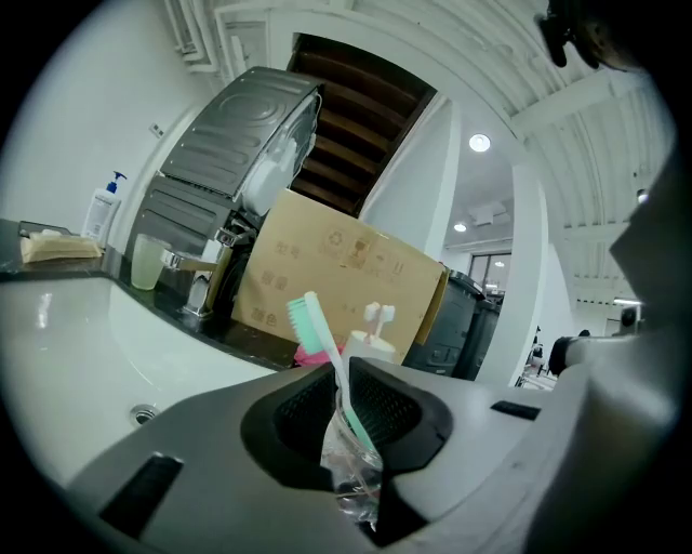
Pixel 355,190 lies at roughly 170.7 centimeters from the camera.
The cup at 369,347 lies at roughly 22.6 centimeters from the camera.
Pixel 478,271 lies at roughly 576.5 centimeters from the camera.
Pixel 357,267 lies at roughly 39.1 centimeters from the camera.
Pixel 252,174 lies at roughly 54.2 centimeters from the camera.
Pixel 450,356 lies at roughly 87.0 centimeters from the camera.
